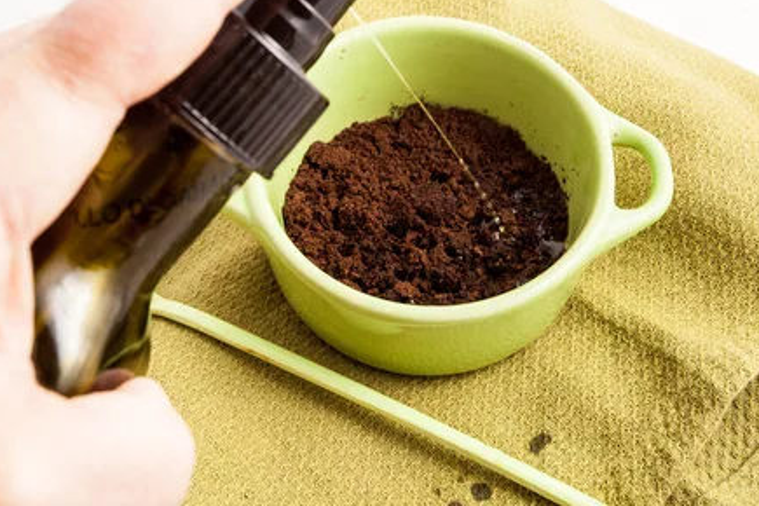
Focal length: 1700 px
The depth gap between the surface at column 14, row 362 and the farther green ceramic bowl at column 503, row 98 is 14.8 cm.
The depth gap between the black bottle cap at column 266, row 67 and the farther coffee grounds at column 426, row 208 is 11.6 cm.
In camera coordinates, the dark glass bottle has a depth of 36.4 cm.
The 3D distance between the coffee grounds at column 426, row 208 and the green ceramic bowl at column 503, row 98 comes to 4.5 cm.
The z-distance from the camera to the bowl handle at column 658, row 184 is 45.7 cm.
